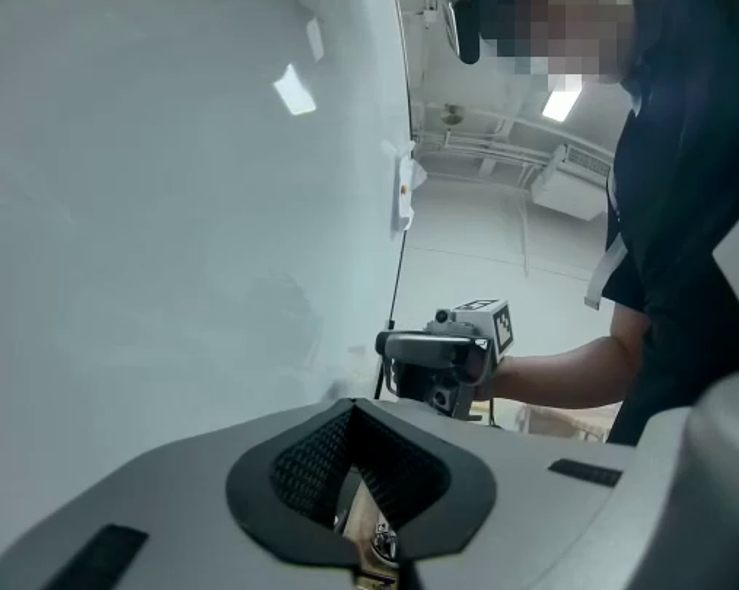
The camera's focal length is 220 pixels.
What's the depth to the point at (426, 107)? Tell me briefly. Depth: 1.518 metres.
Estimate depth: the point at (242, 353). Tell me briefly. The camera is 0.101 metres from the point at (242, 353).
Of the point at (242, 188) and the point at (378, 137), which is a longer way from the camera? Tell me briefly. the point at (378, 137)
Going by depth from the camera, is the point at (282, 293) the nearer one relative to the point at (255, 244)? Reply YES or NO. NO.
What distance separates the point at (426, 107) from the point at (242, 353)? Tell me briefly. About 2.237 metres apart.
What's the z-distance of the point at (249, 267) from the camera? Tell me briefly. Approximately 0.098 metres.
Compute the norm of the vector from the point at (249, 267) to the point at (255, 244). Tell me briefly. My estimate is 0.012 metres.
